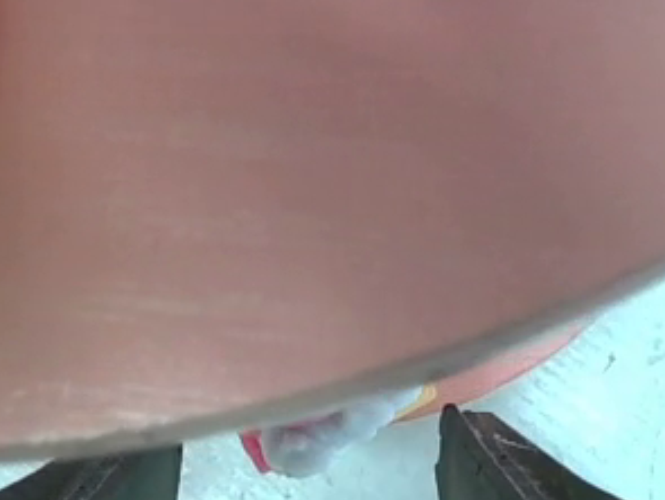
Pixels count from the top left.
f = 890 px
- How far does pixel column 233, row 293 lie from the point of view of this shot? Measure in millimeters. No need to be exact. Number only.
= 43
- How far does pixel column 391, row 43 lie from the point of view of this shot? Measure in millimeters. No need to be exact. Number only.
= 45
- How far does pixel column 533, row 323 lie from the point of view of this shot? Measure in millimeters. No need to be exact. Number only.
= 41
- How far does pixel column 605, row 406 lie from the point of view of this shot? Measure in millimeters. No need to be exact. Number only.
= 222
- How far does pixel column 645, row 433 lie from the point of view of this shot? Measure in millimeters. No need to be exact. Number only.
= 219
